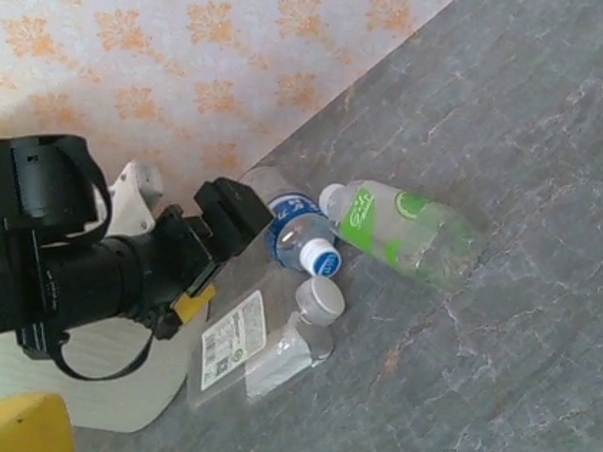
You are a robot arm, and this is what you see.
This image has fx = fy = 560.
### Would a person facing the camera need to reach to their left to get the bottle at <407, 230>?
yes

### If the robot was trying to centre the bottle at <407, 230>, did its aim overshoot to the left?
yes

